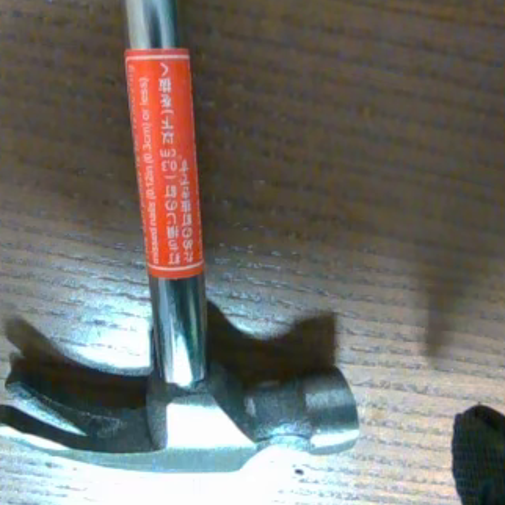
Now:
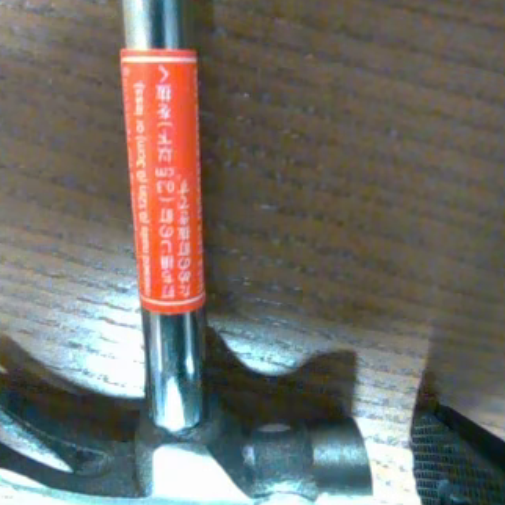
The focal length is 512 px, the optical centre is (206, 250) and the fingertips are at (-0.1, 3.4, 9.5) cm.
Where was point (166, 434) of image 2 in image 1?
[176, 389]
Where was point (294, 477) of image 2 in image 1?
[290, 420]
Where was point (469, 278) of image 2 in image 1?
[437, 232]
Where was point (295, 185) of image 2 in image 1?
[286, 162]
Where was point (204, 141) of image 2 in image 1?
[201, 126]
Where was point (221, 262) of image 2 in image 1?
[225, 233]
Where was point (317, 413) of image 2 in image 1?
[305, 365]
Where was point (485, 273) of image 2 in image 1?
[450, 227]
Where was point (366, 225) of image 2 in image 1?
[349, 192]
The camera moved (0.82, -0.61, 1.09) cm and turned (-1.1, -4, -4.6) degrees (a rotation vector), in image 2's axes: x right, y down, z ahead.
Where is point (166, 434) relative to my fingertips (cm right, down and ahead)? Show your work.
Same point in image 1: (176, 389)
Lens distortion: small
Corrected for the turn = (176, 389) rotated by (1.1, 4, 4.6) degrees = (201, 377)
Disparity in y = 377 − 434 = -57 px
Pixels from centre = 377 − 250 = 127 px
Depth = (focal length × move down − pixels from centre × move ahead) / disparity = (512 × (-0.61) − 127 × 1.09) / (-57) = (-312.32 − 138.43) / (-57) = -450.75 / (-57) = 7.9 cm
Right of the camera = (x − centre x) × depth / focal length = (166 − 206) × 7.9 / 512 = -0.6 cm
Down from the camera = (y − centre y) × depth / focal length = (434 − 250) × 7.9 / 512 = 2.8 cm
From the fingertips = (right, down, depth) − fingertips = (-0.6, 2.8, 7.9) − (-0.1, 3.4, 9.5) = (-0.5, -0.6, -1.6) cm
Between the fingers? maybe
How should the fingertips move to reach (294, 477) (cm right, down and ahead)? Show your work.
Same point in image 1: (290, 420)
Lens distortion: small
Corrected for the turn = (290, 420) rotated by (1.1, 4, 4.6) degrees = (313, 419)
Disparity in y = 419 − 477 = -58 px
Pixels from centre = 419 − 250 = 169 px
Depth = (focal length × move down − pixels from centre × move ahead) / disparity = (512 × (-0.61) − 169 × 1.09) / (-58) = (-312.32 − 184.21) / (-58) = -496.53 / (-58) = 8.6 cm
Right of the camera = (x − centre x) × depth / focal length = (294 − 206) × 8.6 / 512 = 1.5 cm
Down from the camera = (y − centre y) × depth / focal length = (477 − 250) × 8.6 / 512 = 3.8 cm
From the fingertips = (right, down, depth) − fingertips = (1.5, 3.8, 8.6) − (-0.1, 3.4, 9.5) = (1.6, 0.4, -0.9) cm
Between the fingers? yes
